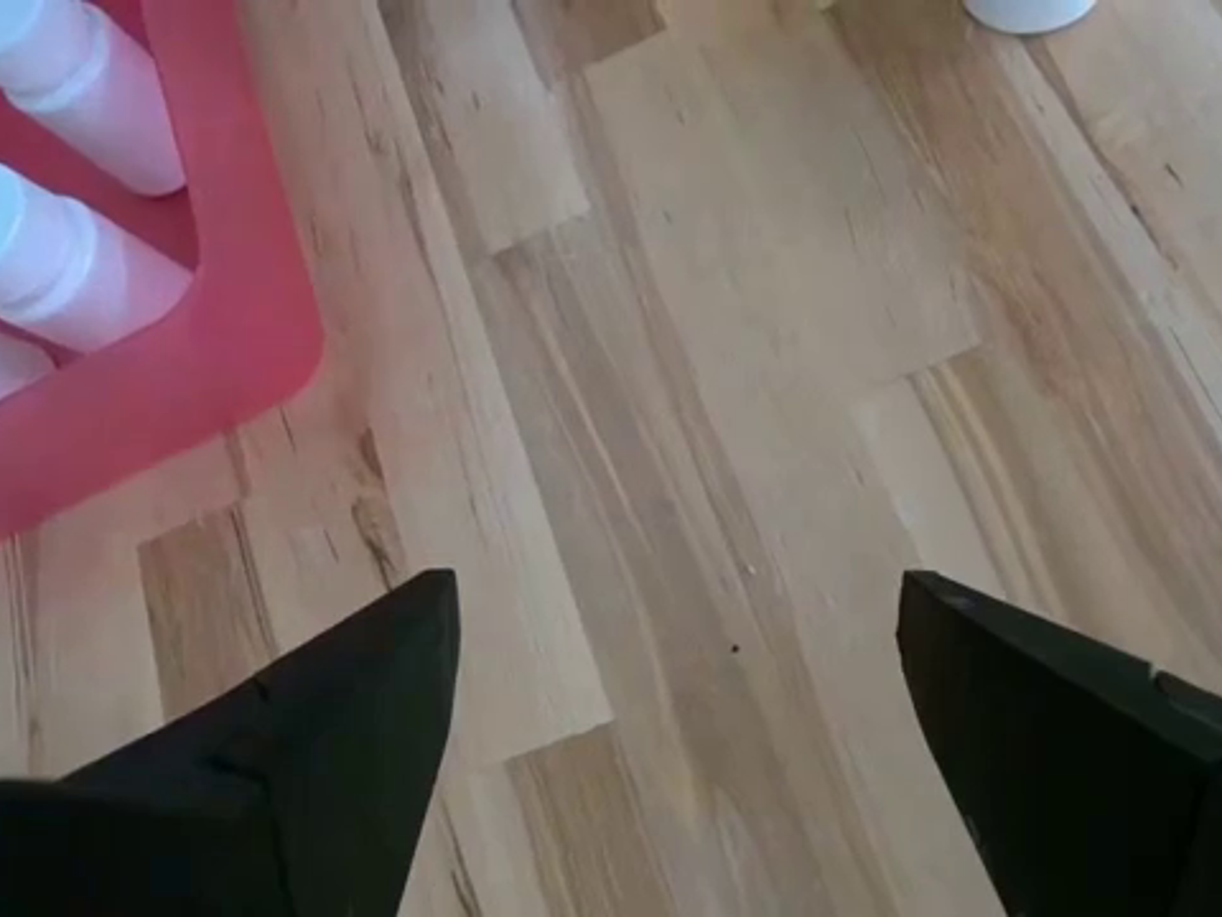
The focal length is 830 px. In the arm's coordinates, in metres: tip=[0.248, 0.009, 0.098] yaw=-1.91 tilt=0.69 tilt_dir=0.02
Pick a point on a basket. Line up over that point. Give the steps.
Basket: at (166, 383)
Spot straight below the gripper: (777, 647)
Offset right in the image ≈ -0.160 m
Offset up in the image ≈ 0.073 m
Image right, in the arm's axes = (cos(yaw), sin(yaw)) = (cos(-1.91), sin(-1.91)) = (-0.333, -0.943)
Image up, in the arm's axes = (-sin(yaw), cos(yaw)) = (0.943, -0.333)
Move = offset right · image right + offset up · image up = -0.160 · (-0.333, -0.943) + 0.073 · (0.943, -0.333) = (0.122, 0.127) m
Goal = tip + move = (0.248, 0.009) + (0.122, 0.127) = (0.370, 0.136) m
Distance to move = √(0.122² + 0.127²) = 0.176 m
Lined up before moving (within 0.02 m)? 0.176 ≥ 0.02, so no
